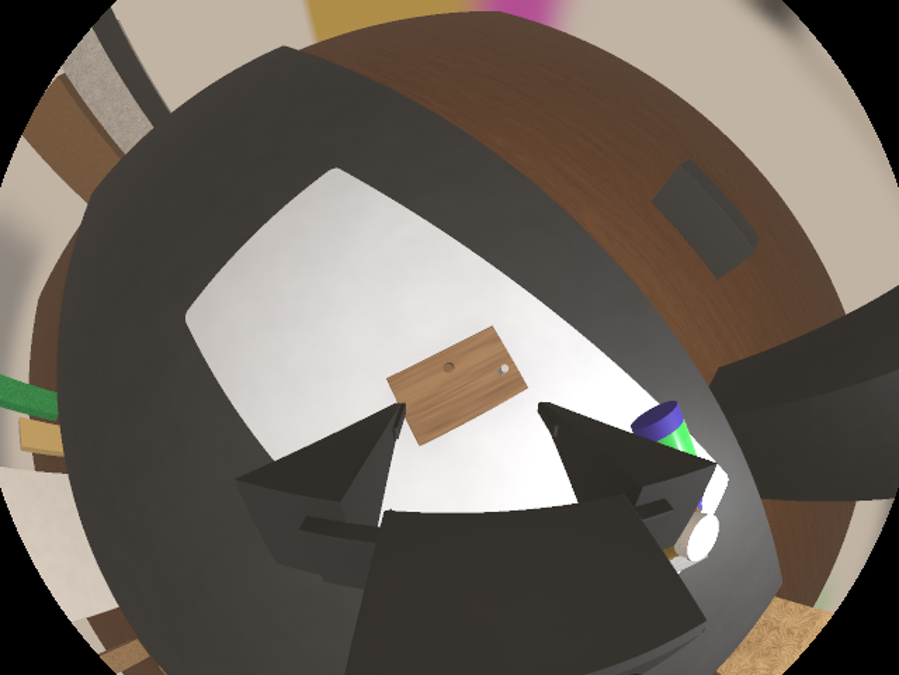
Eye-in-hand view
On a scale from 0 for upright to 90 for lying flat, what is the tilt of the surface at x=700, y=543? 90°
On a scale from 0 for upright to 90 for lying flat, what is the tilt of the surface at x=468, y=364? 90°
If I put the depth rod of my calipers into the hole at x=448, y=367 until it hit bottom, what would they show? 7 mm
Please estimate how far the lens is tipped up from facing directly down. 17°
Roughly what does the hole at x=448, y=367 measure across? 9 mm
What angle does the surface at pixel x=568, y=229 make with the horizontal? 0°
